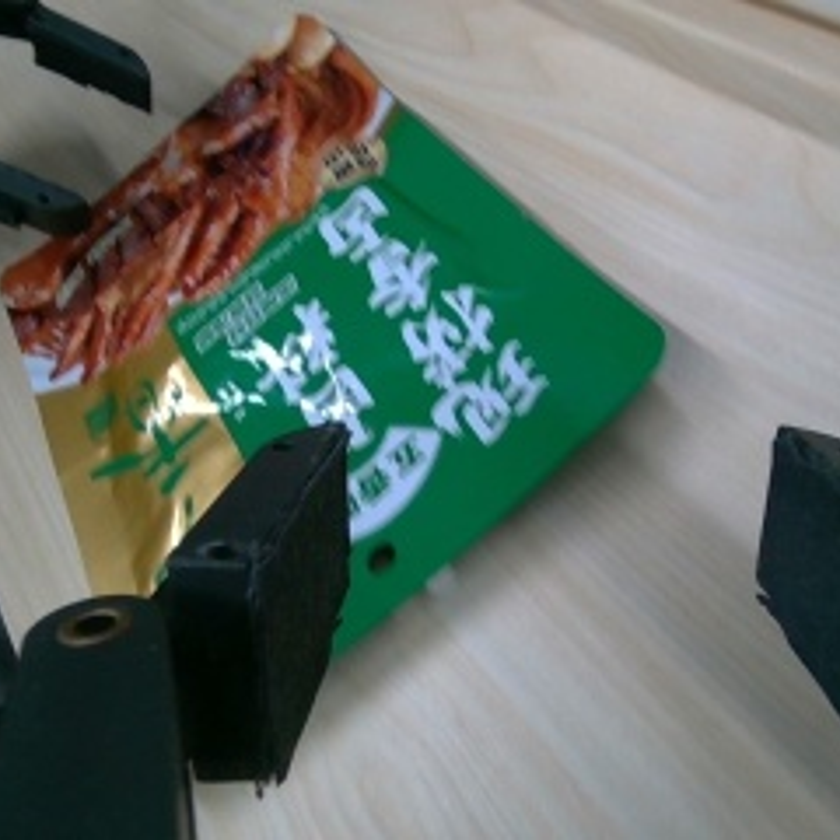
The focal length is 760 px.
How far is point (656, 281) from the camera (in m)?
0.193
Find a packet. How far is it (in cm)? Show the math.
Location: (306, 281)
Endpoints: (82, 542), (492, 187)
Size in pixels = √((492 − 82)² + (542 − 187)²) = 542 px
Actual size ≈ 16.1 cm
Distance from the camera = focal length × actual size ÷ size in pixels = 760 × 16.1 ÷ 542 = 22.6 cm
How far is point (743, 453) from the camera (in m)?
0.167
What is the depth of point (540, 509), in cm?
18.1
